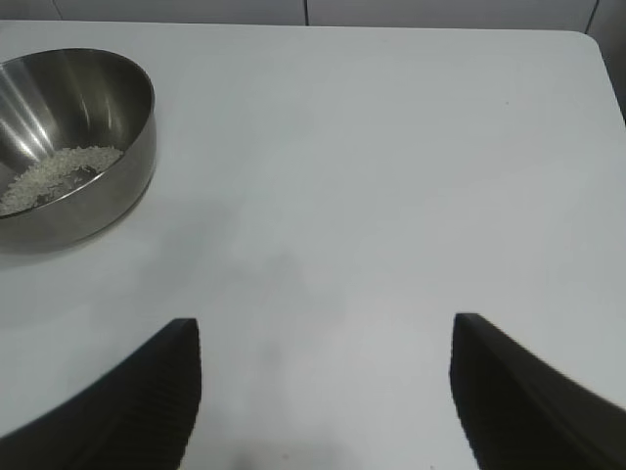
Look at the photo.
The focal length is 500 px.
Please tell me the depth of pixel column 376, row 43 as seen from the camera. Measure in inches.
21.5 inches

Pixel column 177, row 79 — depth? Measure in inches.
19.8 inches

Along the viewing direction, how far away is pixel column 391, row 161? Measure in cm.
41.8 centimetres

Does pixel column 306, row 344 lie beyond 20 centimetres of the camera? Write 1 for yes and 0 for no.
1

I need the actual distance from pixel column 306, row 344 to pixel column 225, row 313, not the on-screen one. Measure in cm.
5.6 centimetres

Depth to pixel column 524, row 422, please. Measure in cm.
8.4 centimetres

